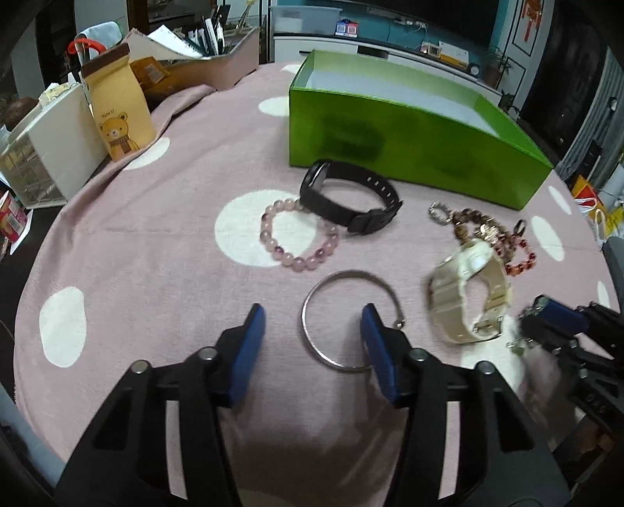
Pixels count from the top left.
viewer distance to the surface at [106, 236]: 14.8cm.
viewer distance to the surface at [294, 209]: 17.4cm.
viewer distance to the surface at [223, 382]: 6.6cm.
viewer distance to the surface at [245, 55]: 32.1cm.
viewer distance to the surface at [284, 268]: 14.6cm.
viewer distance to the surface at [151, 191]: 17.7cm.
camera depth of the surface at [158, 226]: 15.7cm.
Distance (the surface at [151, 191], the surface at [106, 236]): 5.9cm.
